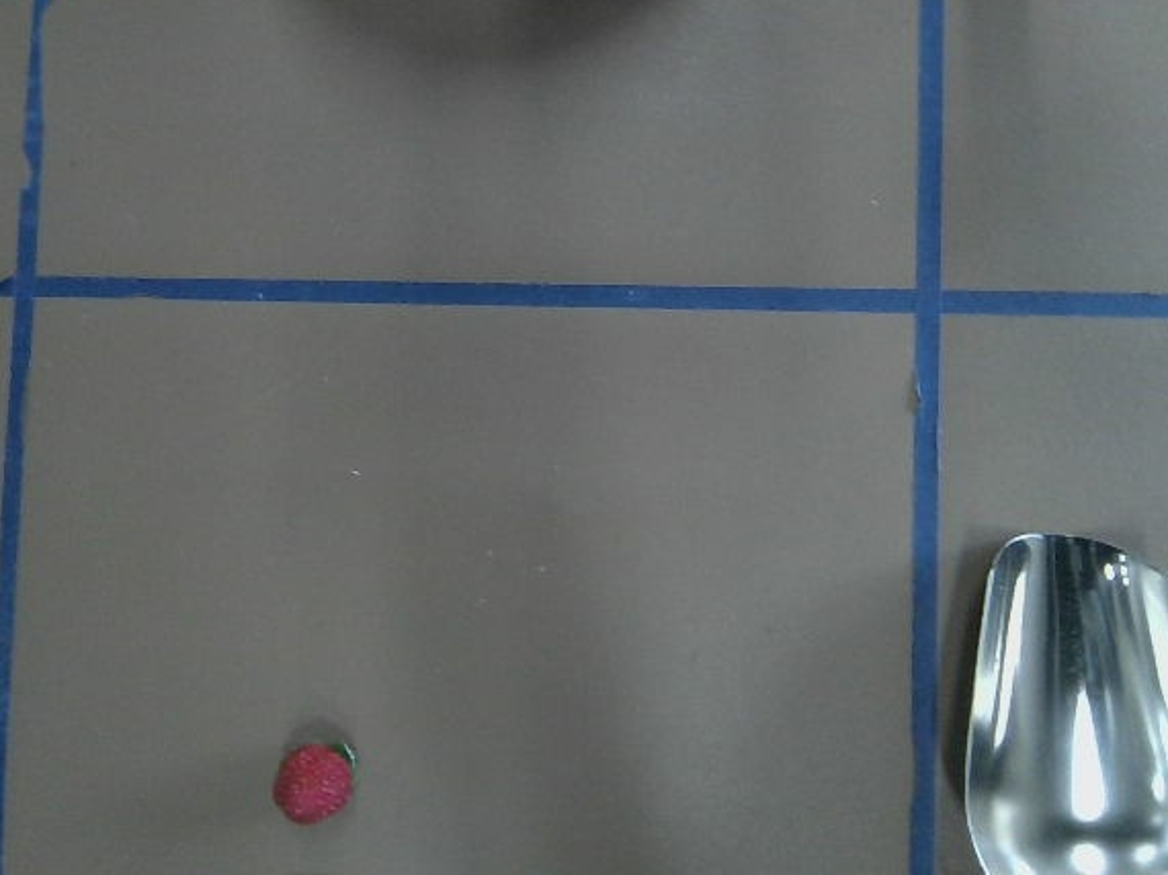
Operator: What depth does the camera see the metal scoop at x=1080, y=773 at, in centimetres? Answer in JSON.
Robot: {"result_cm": 35.9}
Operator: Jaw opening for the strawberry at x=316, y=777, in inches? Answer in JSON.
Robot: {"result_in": 1.2}
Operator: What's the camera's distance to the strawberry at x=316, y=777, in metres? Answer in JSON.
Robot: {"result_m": 0.384}
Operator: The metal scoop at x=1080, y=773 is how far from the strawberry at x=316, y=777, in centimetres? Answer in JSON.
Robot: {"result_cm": 29.8}
